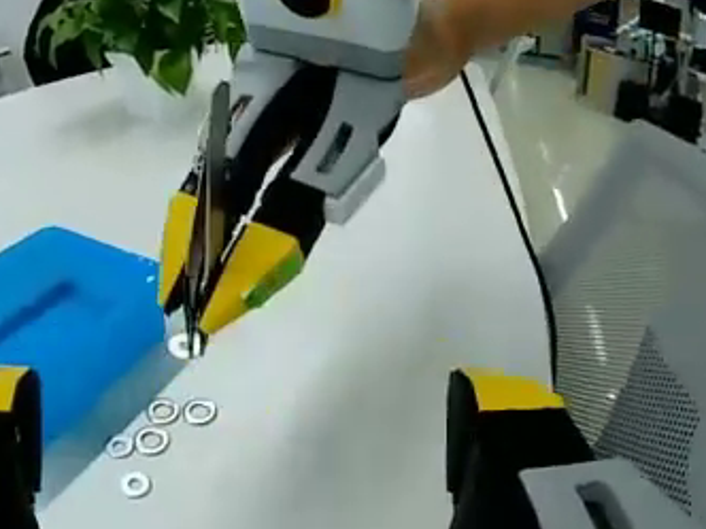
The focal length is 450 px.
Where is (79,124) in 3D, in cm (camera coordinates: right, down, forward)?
(-49.0, -24.4, 67.3)

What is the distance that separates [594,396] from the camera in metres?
0.283

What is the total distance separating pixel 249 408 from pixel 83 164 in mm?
455

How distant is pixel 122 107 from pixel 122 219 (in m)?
0.509

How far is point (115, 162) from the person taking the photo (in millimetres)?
529

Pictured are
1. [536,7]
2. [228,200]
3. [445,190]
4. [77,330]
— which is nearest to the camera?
[228,200]

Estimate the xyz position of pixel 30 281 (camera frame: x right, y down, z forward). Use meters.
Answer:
(-0.234, 0.023, 0.272)

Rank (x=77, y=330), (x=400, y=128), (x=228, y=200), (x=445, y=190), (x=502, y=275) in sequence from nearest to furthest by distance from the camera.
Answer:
1. (x=228, y=200)
2. (x=77, y=330)
3. (x=502, y=275)
4. (x=445, y=190)
5. (x=400, y=128)

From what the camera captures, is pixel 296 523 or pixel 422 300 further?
pixel 422 300

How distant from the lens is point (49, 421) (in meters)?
0.191

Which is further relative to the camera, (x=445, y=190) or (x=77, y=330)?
(x=445, y=190)

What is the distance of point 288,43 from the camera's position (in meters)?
0.181

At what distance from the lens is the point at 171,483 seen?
0.197 metres

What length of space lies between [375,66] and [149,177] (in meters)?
0.418

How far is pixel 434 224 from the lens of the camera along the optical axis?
46.6 cm

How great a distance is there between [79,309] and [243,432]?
16.1 centimetres

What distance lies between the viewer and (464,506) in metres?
0.082

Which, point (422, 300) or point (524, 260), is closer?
point (422, 300)

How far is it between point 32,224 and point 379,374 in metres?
0.369

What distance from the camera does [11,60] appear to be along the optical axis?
2064 mm

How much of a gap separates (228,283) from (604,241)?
34.6cm

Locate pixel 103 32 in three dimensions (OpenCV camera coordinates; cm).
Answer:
(-38.4, -36.0, 55.5)

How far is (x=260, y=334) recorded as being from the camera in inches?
11.96
